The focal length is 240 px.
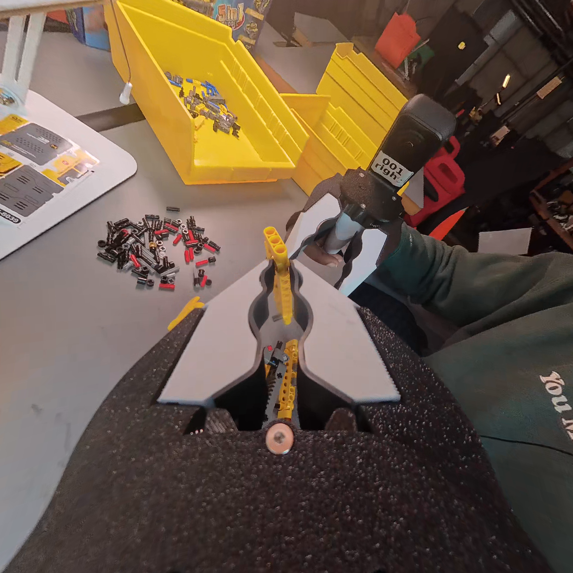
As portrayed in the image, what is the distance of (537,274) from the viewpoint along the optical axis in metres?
0.336

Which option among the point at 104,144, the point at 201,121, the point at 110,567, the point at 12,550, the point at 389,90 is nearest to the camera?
the point at 110,567

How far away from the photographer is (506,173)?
102.7cm

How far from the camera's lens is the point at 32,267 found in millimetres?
222

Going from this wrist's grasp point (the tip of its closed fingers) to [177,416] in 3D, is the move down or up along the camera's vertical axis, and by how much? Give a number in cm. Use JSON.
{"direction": "down", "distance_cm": 4.7}

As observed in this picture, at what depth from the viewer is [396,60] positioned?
230.7 centimetres

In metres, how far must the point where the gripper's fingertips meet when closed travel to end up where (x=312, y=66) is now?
0.890

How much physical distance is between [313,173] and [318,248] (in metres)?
0.255

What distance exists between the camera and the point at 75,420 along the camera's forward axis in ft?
0.627

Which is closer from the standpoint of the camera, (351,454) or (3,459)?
(351,454)

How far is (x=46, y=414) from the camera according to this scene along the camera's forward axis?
18.5 cm

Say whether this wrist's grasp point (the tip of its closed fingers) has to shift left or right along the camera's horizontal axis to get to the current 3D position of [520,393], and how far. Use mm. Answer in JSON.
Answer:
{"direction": "right", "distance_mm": 245}

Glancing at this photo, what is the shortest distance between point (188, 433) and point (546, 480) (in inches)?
12.52

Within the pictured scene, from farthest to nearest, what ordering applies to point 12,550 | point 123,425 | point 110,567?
point 12,550
point 123,425
point 110,567

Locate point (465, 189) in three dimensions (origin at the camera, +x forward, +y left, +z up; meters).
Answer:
(1.110, -0.827, 0.446)

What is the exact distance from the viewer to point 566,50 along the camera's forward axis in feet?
11.721

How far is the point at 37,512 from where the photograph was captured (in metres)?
0.162

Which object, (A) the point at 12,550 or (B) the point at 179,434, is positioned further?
(A) the point at 12,550

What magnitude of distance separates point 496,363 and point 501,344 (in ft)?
0.094

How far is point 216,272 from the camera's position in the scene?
318mm

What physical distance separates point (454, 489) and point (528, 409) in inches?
11.76

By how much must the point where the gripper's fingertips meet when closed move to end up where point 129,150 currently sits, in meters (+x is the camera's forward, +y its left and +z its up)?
(0.184, 0.220, 0.176)

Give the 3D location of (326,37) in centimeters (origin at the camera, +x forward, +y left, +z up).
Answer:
(104.9, -17.7, 108.6)

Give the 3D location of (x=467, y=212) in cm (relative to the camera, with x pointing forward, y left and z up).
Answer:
(349.6, -263.2, 108.3)

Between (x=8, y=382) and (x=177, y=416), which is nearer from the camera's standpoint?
(x=177, y=416)

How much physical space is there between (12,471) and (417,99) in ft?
1.309

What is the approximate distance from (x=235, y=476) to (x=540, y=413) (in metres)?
0.328
